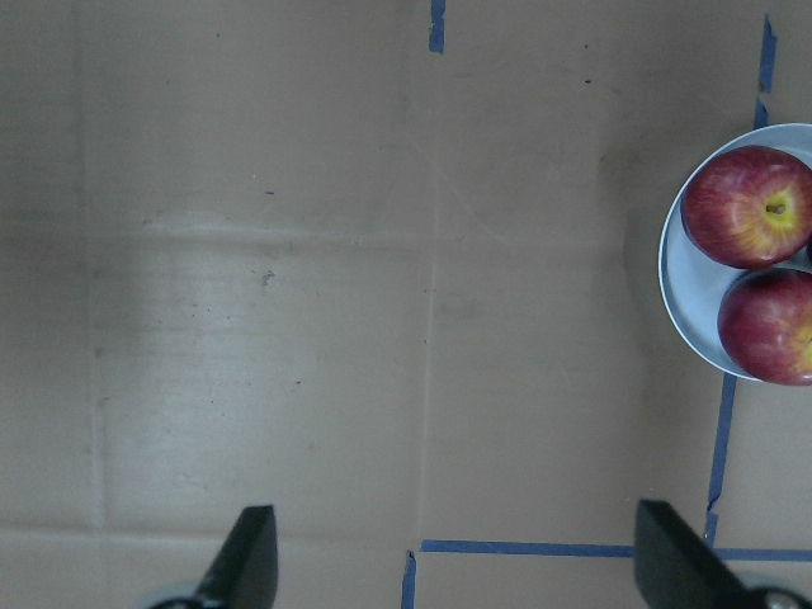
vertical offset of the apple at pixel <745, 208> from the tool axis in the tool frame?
It's 3.8 in up.
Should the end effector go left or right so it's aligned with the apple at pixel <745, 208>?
Confirmed: right.
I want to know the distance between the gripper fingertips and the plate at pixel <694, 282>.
I estimate 13.4 in.
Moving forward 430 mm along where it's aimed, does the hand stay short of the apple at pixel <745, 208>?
No.
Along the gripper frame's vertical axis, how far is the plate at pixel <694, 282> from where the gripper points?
It's 1.9 in up in the gripper's frame.
